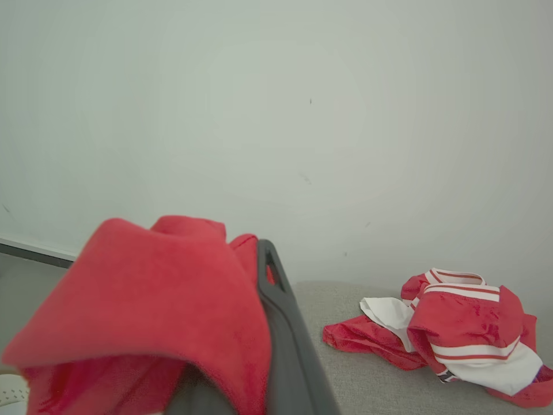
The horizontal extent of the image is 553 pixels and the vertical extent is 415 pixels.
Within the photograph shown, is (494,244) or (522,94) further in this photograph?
(494,244)

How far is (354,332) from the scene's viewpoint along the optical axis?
353 millimetres

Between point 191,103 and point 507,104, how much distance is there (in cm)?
62.1

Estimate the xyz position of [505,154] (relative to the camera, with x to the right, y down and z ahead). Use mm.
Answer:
(450, -104, 572)

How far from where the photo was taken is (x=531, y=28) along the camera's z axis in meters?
0.491

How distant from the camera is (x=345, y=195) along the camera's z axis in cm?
65.3

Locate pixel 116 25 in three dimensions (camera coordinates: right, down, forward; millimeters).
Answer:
(-334, -380, 578)

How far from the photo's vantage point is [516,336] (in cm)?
26.8

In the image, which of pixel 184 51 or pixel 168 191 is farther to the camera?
pixel 168 191

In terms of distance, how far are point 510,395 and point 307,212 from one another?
0.479 metres

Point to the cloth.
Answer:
[150,305]

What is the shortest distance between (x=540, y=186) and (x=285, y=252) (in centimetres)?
56.2

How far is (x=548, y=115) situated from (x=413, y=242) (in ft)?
1.118

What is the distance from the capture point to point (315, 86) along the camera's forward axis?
0.576m

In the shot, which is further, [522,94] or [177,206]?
[177,206]

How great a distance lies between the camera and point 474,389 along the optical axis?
28.9 cm

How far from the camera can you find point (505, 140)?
56.3cm

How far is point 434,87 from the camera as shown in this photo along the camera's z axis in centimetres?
54.7
